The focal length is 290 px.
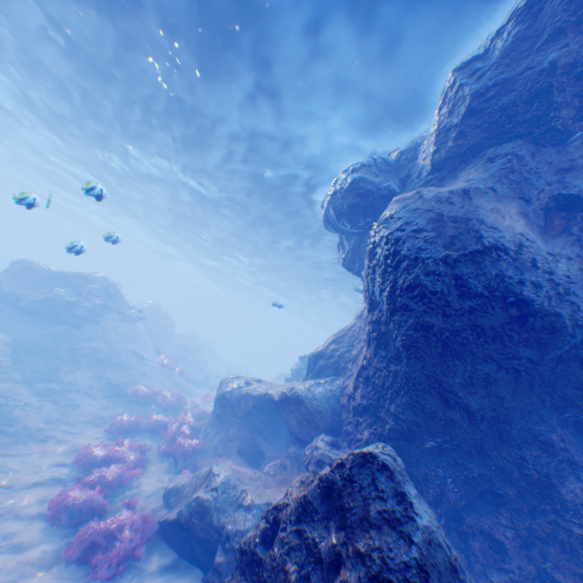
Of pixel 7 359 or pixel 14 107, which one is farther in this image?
pixel 14 107

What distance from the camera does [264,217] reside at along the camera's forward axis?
67.5ft

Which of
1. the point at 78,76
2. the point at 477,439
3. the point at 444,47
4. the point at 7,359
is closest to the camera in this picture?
the point at 477,439

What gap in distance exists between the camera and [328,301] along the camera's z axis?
3503 cm

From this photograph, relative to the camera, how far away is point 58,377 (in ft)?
45.1

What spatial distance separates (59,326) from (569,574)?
22.0 m

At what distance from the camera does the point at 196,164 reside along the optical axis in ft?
57.6

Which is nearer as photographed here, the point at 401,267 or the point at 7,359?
the point at 401,267

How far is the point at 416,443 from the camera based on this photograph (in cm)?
590

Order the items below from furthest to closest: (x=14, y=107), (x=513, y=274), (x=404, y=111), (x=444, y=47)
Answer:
(x=14, y=107), (x=404, y=111), (x=444, y=47), (x=513, y=274)

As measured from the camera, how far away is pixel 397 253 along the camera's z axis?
5492mm

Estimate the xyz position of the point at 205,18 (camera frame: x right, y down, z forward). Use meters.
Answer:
(-2.69, -8.51, 9.09)

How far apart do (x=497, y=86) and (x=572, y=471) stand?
23.6ft

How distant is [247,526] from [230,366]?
38.5m

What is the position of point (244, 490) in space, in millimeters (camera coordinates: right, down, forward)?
(-1079, 4580, 6707)

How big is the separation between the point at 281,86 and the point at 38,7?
33.5 ft

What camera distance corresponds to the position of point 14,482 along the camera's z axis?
8086mm

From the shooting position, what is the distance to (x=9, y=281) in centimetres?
1875

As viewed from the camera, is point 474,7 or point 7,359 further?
point 7,359

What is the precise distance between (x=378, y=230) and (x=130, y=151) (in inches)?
787

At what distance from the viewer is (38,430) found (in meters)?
10.7

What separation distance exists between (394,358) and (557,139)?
524 centimetres

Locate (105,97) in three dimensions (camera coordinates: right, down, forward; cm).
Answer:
(-953, -995, 1491)
